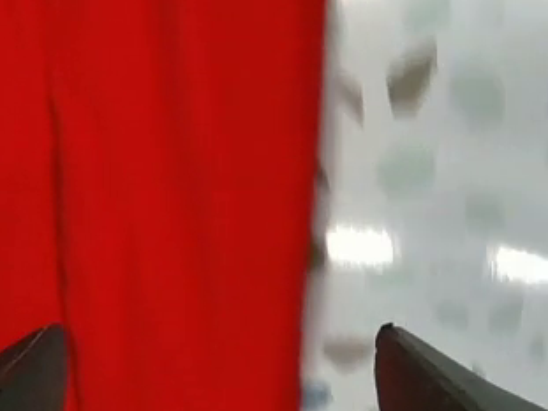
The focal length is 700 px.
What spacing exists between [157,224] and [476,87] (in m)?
0.130

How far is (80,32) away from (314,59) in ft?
0.322

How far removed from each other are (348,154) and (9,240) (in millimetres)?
170

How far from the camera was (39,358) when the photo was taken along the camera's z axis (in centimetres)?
12.0

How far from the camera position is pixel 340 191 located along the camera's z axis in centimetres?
24.3

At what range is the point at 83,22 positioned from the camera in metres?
0.269

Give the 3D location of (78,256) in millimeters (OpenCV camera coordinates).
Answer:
(-86, 22, 299)

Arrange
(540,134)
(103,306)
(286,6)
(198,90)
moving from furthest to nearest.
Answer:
(103,306) → (198,90) → (286,6) → (540,134)

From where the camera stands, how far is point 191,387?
28.9cm

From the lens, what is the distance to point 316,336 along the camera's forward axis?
0.851 feet

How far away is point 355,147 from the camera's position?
0.238 metres

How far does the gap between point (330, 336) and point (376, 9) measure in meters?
0.114

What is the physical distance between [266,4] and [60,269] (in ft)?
0.495

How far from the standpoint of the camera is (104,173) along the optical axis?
28.0 cm

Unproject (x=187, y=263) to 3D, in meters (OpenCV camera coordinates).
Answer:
(-0.035, 0.023, 0.276)

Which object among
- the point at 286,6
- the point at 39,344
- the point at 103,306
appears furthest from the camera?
the point at 103,306

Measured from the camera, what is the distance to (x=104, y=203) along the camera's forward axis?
0.934ft

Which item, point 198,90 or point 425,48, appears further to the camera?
point 198,90

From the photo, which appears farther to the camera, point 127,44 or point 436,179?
point 127,44

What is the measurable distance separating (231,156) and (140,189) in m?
0.045

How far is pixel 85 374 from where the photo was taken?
1.035 feet

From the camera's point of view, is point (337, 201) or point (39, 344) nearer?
point (39, 344)

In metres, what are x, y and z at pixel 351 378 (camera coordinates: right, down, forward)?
(0.029, 0.064, 0.256)
